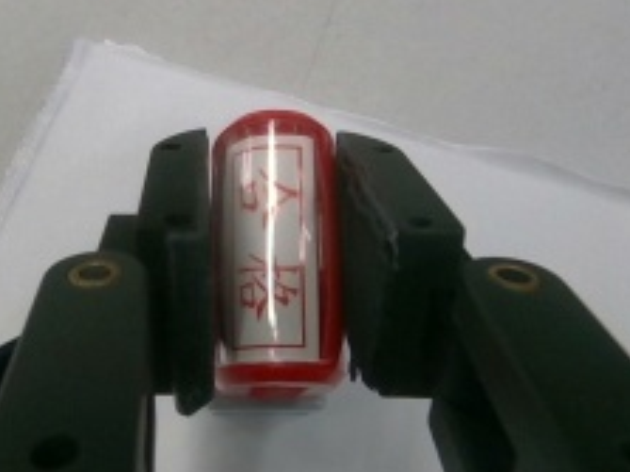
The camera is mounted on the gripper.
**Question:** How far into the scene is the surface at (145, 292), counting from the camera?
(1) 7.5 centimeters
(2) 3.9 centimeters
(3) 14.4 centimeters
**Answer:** 1

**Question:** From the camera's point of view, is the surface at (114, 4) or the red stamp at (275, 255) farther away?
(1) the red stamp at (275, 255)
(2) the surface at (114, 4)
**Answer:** 2

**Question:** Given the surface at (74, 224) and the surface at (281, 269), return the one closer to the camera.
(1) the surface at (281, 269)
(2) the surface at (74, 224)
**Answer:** 1

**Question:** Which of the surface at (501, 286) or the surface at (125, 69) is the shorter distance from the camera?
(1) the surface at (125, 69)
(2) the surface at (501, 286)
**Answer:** 2

